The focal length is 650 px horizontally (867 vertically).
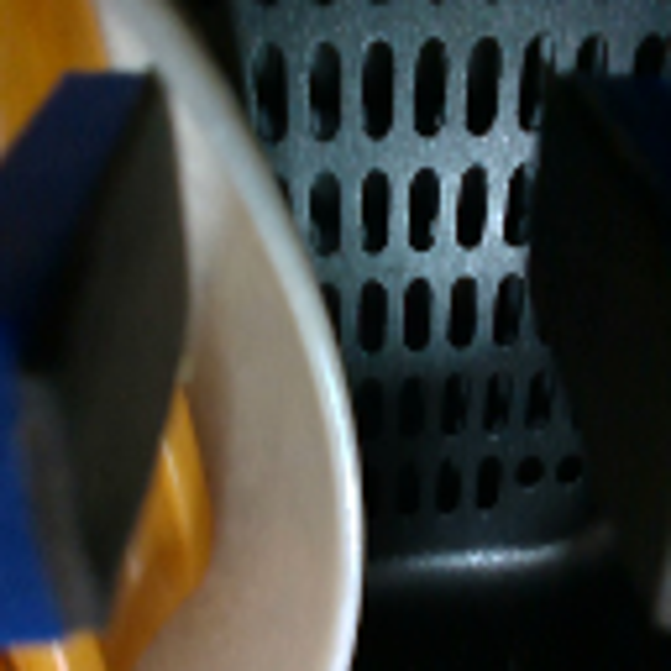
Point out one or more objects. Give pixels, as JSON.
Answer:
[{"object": "white bowl", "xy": [269, 484]}, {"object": "perforated black basket floor", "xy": [421, 249]}]

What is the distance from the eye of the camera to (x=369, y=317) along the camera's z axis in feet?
0.714

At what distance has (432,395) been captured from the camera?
0.221 metres
